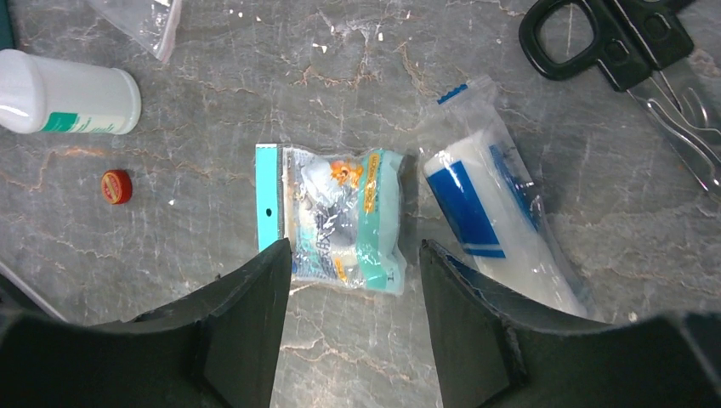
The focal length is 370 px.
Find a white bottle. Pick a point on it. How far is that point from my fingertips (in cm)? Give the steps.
Where the fingertips would meet: pixel (354, 246), depth ≈ 15.0 cm
White bottle: pixel (61, 95), depth ≈ 21.1 cm
Forward = object depth − fingertip depth = 21.1 − 15.0 = 6.1 cm
Right of the fingertips ≈ -17.0 cm
Down from the fingertips ≈ -8.0 cm
Distance = √(forward² + right² + down²) = √(6.1² + (-17.0)² + (-8.0)²) = 19.8 cm
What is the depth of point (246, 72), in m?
0.213
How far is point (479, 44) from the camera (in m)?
0.158
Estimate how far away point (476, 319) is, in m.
0.080
